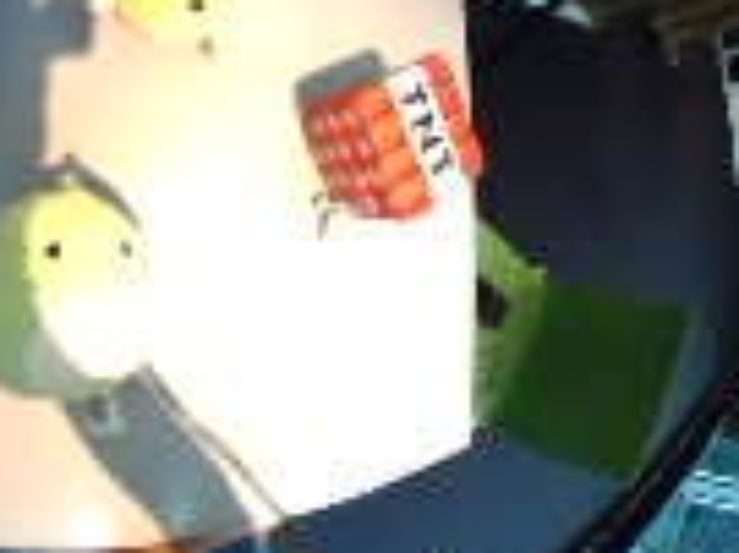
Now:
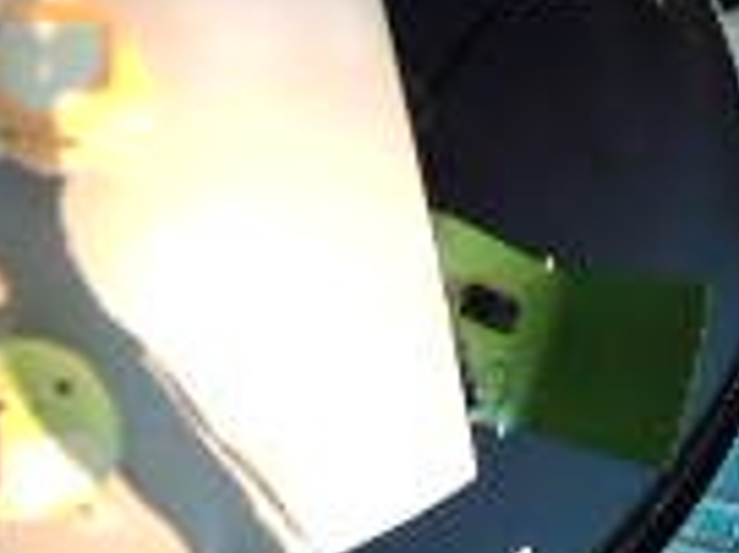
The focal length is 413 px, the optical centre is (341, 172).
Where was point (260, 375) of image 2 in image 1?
[304, 285]
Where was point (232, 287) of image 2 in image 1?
[297, 191]
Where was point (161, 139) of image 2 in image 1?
[259, 35]
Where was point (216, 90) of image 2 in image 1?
[315, 6]
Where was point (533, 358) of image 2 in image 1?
[517, 356]
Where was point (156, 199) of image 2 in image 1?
[244, 88]
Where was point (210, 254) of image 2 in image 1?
[284, 154]
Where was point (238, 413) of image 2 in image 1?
[275, 321]
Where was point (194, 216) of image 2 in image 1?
[276, 113]
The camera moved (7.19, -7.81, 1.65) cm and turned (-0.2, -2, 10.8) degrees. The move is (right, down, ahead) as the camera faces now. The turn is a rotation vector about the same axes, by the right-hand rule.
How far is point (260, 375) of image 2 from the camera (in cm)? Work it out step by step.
Match in image 1: (304, 285)
Lens distortion: too large to triangulate
Depth by eye ~ 34.1 cm
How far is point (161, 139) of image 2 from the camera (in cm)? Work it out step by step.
Match in image 1: (259, 35)
Lens distortion: too large to triangulate
Depth by eye ~ 33.1 cm
